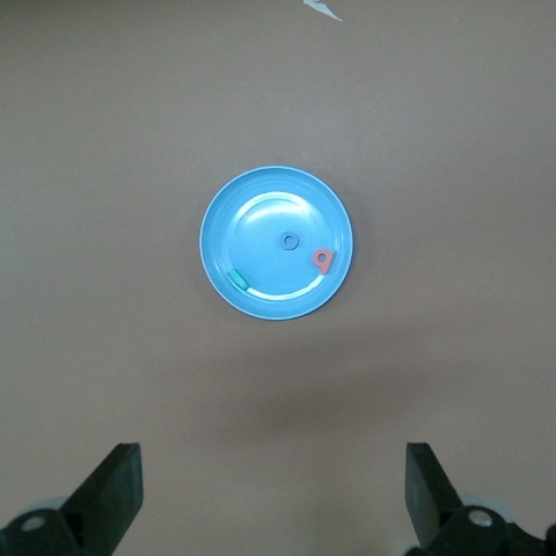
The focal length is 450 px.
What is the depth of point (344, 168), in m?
0.588
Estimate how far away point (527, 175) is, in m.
0.582
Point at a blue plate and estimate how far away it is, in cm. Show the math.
Position in the image: (265, 301)
Endpoints: (198, 243), (353, 243)
Size in the image = 353 - 198 = 155 px
Physical size ≈ 20.1 cm
Depth = focal length * physical size / size in the image = 450 * 20.1 / 155 = 58.4 cm
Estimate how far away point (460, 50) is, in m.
0.566
